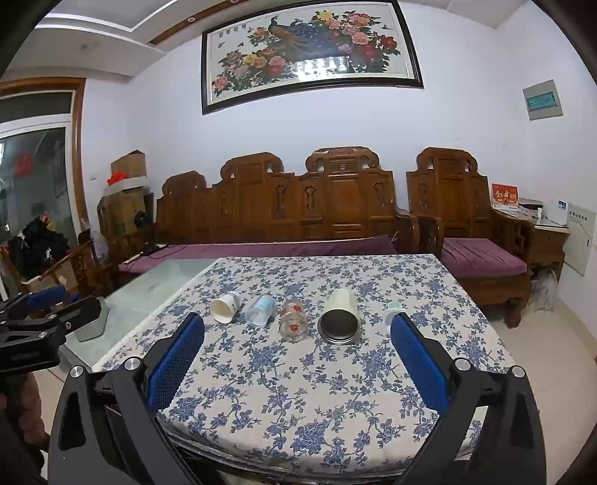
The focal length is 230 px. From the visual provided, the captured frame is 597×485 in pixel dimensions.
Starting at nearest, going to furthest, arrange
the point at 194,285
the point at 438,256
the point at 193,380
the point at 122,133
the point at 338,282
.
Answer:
the point at 193,380
the point at 338,282
the point at 194,285
the point at 438,256
the point at 122,133

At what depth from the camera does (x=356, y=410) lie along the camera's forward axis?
302 mm

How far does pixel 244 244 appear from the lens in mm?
1685

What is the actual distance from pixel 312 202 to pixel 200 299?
1.132 meters

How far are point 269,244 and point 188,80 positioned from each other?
70.51 inches

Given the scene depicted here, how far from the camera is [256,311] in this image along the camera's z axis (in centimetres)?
54.9

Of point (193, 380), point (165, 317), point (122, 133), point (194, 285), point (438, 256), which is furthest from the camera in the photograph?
point (122, 133)

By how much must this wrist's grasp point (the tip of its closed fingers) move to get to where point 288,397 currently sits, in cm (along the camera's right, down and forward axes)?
(-1.7, 22.1, 21.6)

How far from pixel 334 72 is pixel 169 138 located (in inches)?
62.97

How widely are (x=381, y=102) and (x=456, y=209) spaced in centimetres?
94.8

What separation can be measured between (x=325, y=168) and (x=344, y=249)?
2.028 feet

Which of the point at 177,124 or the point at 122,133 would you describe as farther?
the point at 122,133

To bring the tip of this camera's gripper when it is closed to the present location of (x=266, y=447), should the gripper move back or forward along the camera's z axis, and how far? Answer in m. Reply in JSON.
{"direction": "forward", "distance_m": 0.120}

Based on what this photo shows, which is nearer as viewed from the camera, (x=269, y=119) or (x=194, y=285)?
(x=194, y=285)

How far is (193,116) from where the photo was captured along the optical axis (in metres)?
1.670

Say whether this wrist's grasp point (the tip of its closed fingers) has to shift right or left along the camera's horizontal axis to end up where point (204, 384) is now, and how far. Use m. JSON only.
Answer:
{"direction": "left", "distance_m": 0.184}

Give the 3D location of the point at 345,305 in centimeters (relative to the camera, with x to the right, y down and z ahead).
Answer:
(10.0, 11.3, 46.5)

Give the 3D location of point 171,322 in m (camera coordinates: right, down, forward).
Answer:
(-0.370, 0.210, 0.583)

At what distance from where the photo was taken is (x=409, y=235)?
1.010 metres

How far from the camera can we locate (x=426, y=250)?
1.055 m

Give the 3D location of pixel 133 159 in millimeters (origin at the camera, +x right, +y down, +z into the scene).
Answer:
(-1663, -930, 1750)

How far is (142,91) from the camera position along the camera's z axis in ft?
5.473

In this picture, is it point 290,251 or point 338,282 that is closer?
point 338,282

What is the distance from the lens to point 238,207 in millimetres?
1753

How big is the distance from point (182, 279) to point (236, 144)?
4.175 feet

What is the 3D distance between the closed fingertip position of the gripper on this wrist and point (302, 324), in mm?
424

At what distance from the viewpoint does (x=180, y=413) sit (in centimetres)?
29.6
